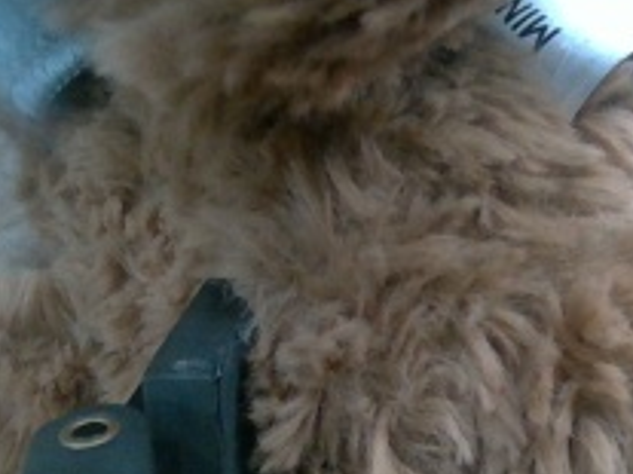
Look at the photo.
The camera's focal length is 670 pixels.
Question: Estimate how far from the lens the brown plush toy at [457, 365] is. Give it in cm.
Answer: 7.0 cm.

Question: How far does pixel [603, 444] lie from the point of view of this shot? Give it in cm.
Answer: 6.6 cm.

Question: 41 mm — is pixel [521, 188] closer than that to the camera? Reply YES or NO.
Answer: NO.

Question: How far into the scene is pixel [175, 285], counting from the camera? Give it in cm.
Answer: 9.4 cm.

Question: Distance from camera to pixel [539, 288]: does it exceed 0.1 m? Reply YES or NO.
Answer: NO.

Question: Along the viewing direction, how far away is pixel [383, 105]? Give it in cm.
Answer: 8.4 cm.

